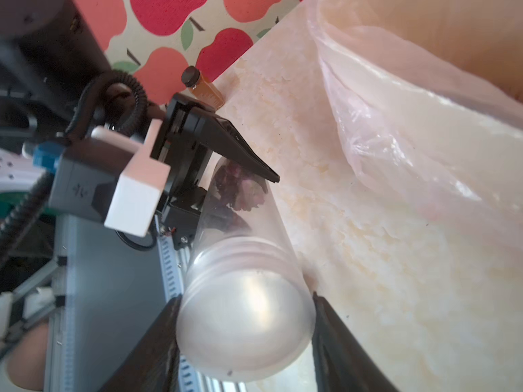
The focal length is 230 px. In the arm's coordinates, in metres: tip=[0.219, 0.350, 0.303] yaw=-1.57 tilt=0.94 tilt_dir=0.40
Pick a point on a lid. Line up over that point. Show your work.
Lid: at (245, 316)
Spot straight below the gripper: (340, 289)
Error right in the picture ≈ 0.005 m (as if seen from straight overhead; perspective puts the point's pixel left of the landing spot)
Error up in the picture ≈ -0.001 m
Picture right, in the arm's axes = (cos(yaw), sin(yaw)) = (cos(-1.57), sin(-1.57)) = (0.001, -1.000)
Picture up, in the arm's axes = (-sin(yaw), cos(yaw)) = (1.000, 0.001)
Move = error right × picture right + error up × picture up = 0.005 × (0.001, -1.000) + (-0.001) × (1.000, 0.001) = (-0.001, -0.005) m
Target = tip + move = (0.219, 0.350) + (-0.001, -0.005) = (0.218, 0.345) m
Distance to move = √((-0.001)² + (-0.005)²) = 0.005 m
Already lined up (within 0.02 m)? 0.005 < 0.02, so yes
